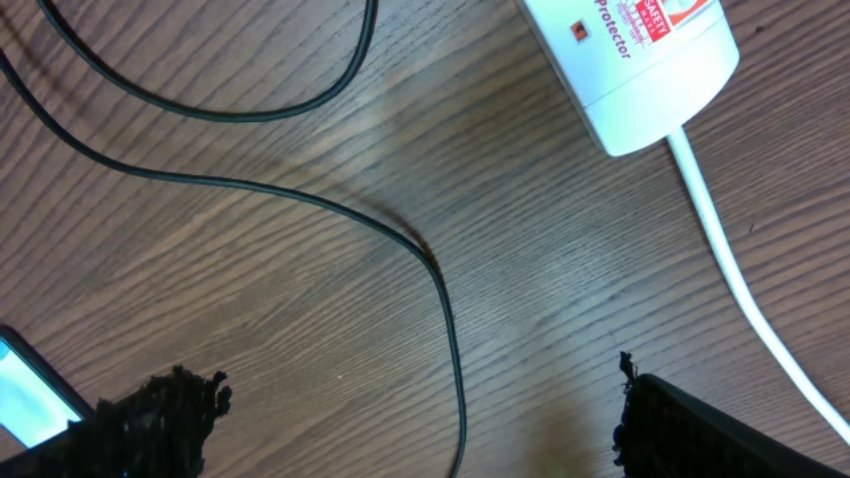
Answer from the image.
Query: how much sideways and how much vertical for the gripper to target the phone
(Unit: inches) Format: JSON Count right and up as positive.
Result: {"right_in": -11.3, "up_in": -7.0}
Query: if the hand moves 3.6 inches straight ahead, does it still fall short of the phone
Format: JSON
Result: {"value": true}
Query: The white charger block seen at (644,55): how do the jaws need to move on all three axes to get there, in inches? Format: JSON Count right and up and forward as positive.
Result: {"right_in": 3.6, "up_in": 2.6, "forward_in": 4.8}
